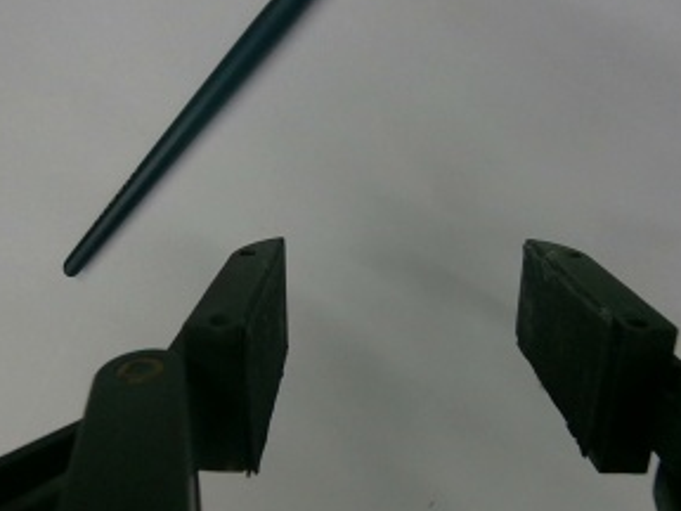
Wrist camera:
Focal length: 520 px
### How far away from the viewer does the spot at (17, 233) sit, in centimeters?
15.0 centimeters

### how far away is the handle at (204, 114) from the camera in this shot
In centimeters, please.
13.9 centimeters

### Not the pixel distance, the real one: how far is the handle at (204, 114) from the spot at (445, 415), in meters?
0.107 meters

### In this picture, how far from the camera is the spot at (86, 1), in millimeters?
138 millimeters

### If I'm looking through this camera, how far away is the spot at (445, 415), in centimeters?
14.6 centimeters

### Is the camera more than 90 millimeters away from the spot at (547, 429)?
yep

